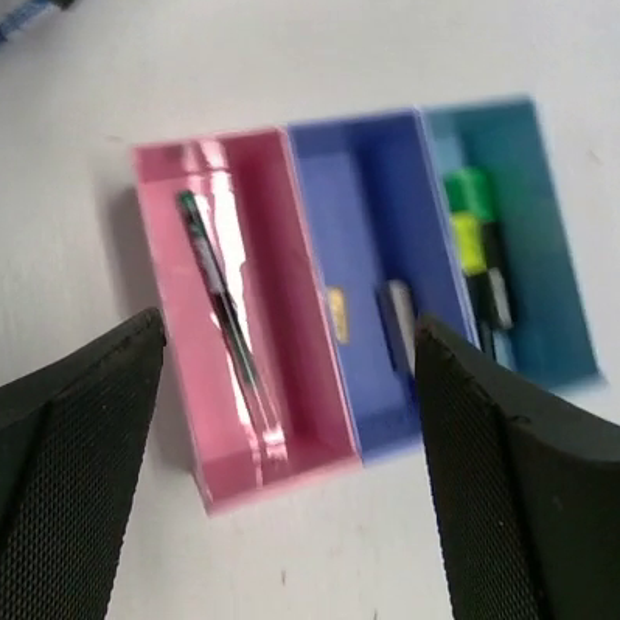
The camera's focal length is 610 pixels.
[request] Distance of the pink tray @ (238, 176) from the gripper fingertips? [millimeters] Digits only.
[reply] 218
